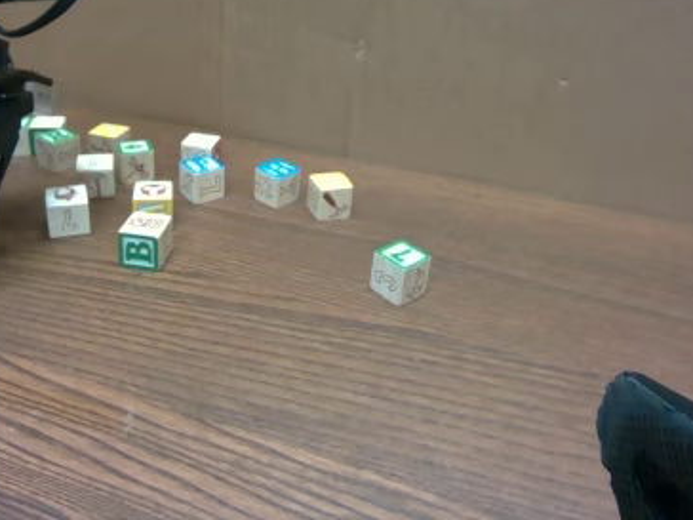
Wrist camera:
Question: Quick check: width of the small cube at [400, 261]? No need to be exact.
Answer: roughly 4 centimeters

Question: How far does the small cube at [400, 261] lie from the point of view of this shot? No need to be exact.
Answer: roughly 42 centimeters

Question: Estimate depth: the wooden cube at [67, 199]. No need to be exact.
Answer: roughly 47 centimeters

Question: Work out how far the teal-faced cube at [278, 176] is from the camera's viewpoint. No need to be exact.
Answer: roughly 53 centimeters

